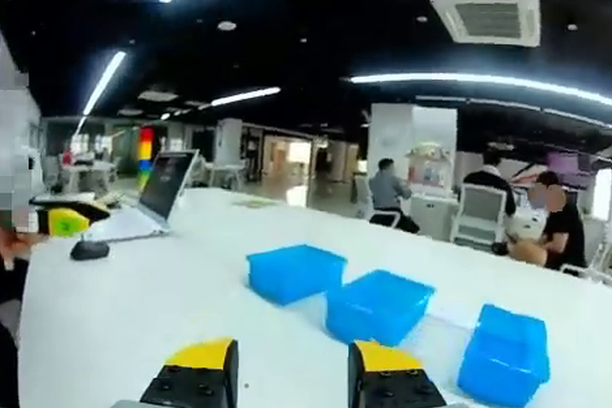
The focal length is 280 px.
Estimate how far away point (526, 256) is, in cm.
137.5
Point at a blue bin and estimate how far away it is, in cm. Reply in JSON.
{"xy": [290, 279], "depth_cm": 43.4}
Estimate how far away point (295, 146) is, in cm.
471.9
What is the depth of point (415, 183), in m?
3.744
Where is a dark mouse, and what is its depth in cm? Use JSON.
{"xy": [84, 250], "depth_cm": 47.8}
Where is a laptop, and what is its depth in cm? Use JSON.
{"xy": [145, 218], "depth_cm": 83.4}
